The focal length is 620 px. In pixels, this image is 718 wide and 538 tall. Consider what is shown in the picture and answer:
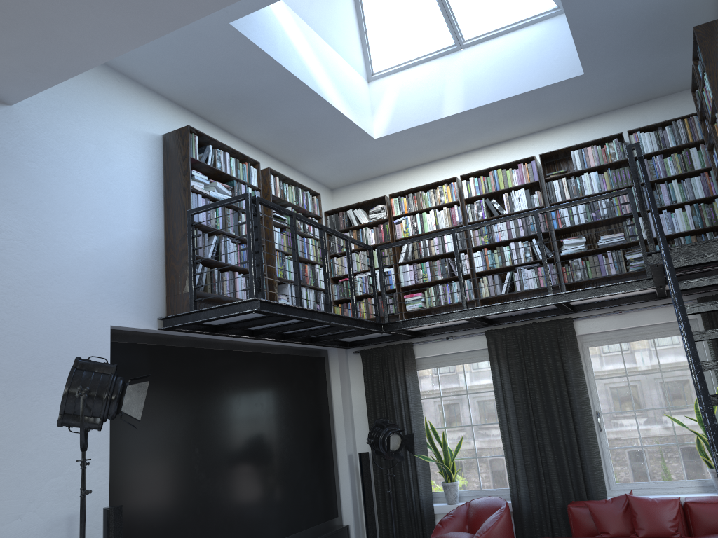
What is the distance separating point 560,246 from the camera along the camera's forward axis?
6.67 metres

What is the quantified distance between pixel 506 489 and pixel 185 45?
5.38 m

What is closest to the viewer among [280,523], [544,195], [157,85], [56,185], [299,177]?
[56,185]

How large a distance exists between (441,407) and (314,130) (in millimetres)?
3426

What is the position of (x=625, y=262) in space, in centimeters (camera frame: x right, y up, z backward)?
(268, -18, -626)

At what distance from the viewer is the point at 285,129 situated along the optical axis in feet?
21.0

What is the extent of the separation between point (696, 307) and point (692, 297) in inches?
103

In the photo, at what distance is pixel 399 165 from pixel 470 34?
182 centimetres

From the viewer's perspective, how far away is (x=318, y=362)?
284 inches

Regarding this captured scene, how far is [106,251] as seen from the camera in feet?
15.1

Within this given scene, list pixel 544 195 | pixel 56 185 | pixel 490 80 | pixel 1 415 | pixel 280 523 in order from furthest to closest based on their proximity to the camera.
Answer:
pixel 544 195 → pixel 490 80 → pixel 280 523 → pixel 56 185 → pixel 1 415

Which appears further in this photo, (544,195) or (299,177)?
(299,177)

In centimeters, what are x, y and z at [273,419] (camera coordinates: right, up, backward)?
(-86, -175, -619)

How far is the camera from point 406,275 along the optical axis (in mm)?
7197

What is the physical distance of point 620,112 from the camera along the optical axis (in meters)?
6.71

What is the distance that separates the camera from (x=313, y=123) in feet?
20.8

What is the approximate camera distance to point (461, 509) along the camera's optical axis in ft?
20.8

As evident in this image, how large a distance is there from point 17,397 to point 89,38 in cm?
217

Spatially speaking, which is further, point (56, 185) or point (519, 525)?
point (519, 525)

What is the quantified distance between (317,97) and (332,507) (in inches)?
173

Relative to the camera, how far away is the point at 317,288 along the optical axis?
6726 mm

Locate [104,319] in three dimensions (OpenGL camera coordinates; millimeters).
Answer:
(-1820, -537, -4448)
